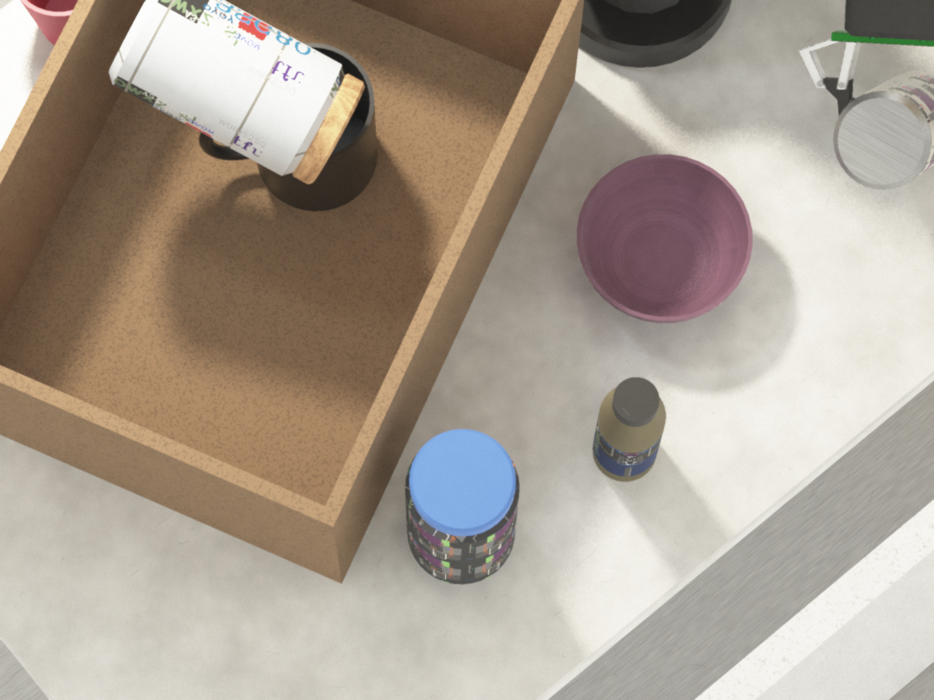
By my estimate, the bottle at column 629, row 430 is one hundred ninety-eight centimetres from the camera.
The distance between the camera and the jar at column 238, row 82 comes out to one hundred ninety-five centimetres.
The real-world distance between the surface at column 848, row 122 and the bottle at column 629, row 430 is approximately twenty-six centimetres.
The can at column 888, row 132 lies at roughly two hundred one centimetres from the camera.
